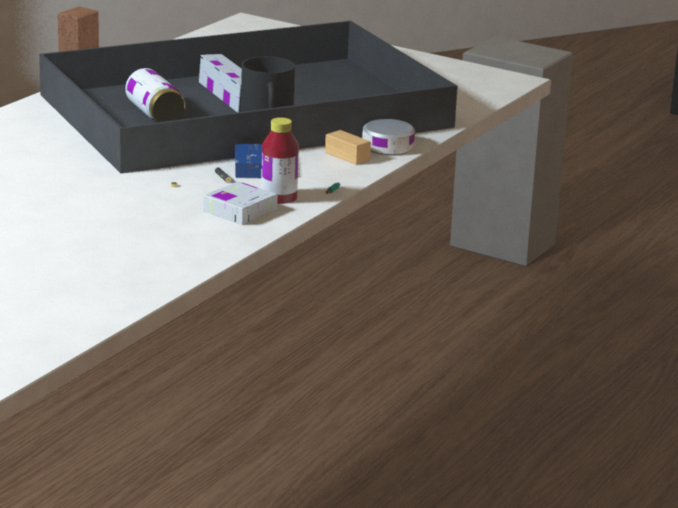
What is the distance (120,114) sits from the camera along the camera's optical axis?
3118 mm

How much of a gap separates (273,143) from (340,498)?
1.23m

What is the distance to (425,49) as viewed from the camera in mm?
6554

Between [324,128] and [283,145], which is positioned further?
[324,128]

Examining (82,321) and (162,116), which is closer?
(82,321)

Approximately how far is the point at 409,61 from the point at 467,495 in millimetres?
1029

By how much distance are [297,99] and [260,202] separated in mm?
537

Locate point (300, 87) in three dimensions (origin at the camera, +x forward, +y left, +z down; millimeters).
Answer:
(3286, 69, -297)

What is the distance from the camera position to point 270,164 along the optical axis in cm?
276.7

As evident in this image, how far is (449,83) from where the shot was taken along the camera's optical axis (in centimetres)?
311.4

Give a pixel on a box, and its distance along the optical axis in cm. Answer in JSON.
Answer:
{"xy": [222, 79], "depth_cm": 318.9}

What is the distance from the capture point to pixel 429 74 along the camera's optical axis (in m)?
3.17

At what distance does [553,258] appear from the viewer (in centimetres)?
494.3

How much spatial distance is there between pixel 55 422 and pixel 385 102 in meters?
1.35

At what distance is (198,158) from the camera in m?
2.93

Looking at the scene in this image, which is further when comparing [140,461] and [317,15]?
[317,15]

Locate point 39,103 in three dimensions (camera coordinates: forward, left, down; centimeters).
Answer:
(316.4, 51.3, -25.8)

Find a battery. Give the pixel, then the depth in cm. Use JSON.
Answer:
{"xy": [222, 175], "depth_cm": 286.5}

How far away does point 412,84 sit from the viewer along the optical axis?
3234mm
